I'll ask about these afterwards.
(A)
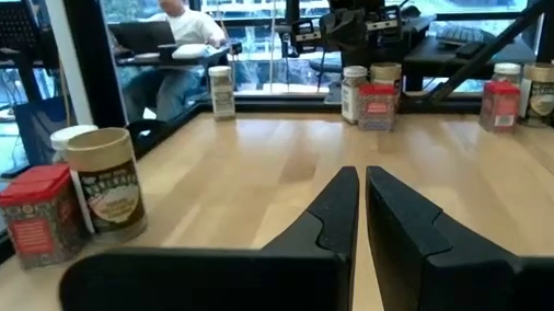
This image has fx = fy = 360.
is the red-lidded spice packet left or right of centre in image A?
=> left
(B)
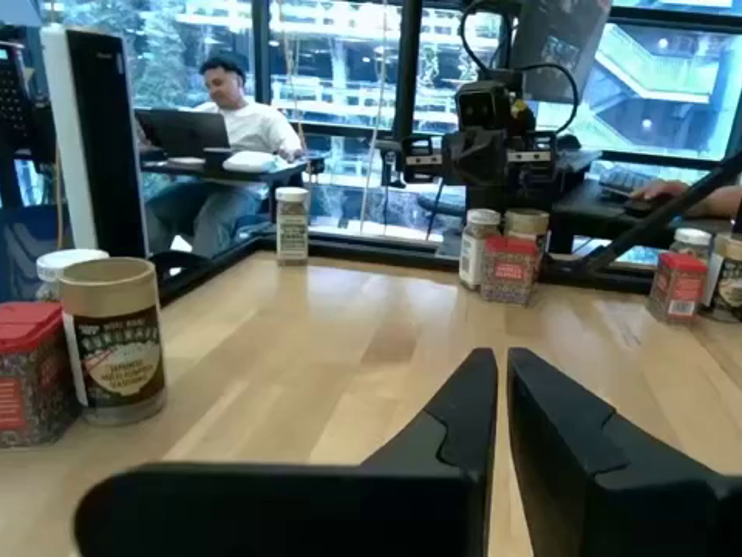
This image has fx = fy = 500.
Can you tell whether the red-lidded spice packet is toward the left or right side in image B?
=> right
